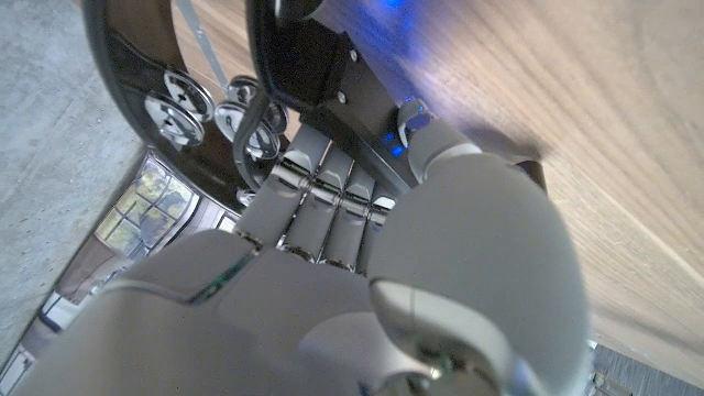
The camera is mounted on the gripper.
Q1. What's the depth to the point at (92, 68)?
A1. Roughly 0.408 metres from the viewpoint.

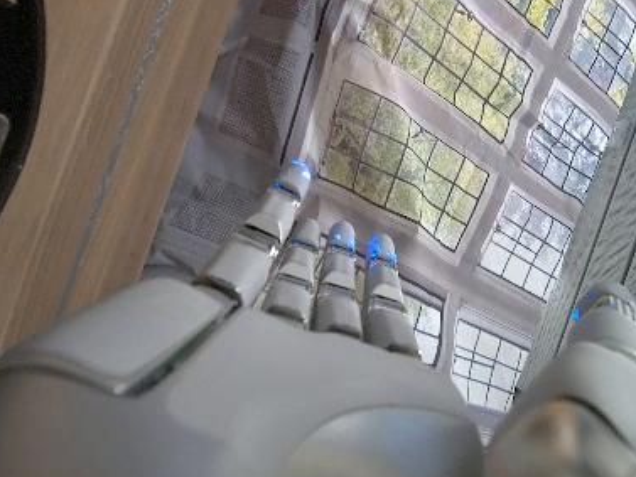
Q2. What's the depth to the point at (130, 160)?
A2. Roughly 0.496 metres from the viewpoint.

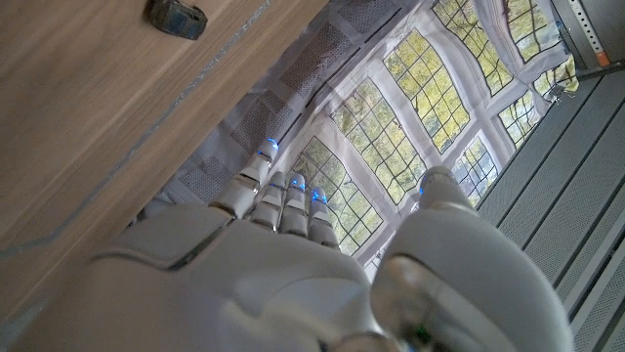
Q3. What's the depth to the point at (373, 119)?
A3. Roughly 0.630 metres from the viewpoint.

